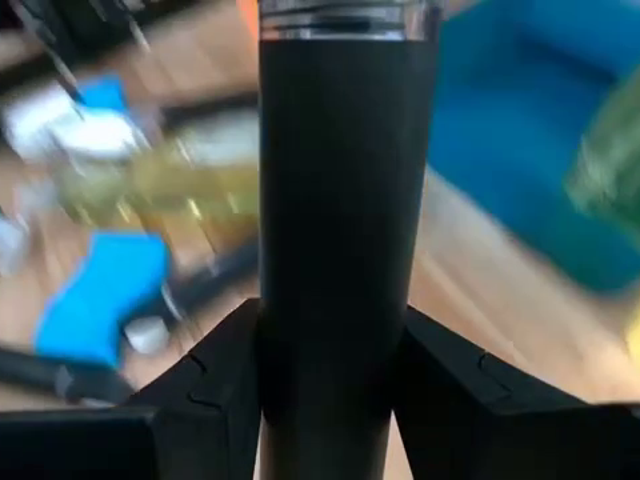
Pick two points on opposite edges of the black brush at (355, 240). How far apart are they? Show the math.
Physical size ~ 2.7 cm
Edges: (262, 240), (415, 240)
Apparent size = 415 - 262 = 153 px
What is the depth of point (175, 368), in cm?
6.8
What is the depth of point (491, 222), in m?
0.316
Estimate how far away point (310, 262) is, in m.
0.074
